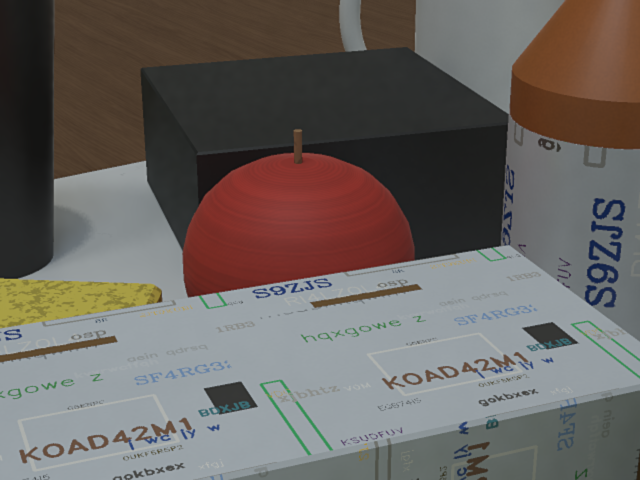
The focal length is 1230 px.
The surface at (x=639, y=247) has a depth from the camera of 13.8 inches.
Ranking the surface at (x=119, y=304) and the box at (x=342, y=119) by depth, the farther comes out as the box at (x=342, y=119).
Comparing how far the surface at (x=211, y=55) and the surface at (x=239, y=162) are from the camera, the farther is the surface at (x=211, y=55).
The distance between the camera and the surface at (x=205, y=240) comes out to 14.2 inches.
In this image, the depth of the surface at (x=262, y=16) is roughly 179.7 inches.
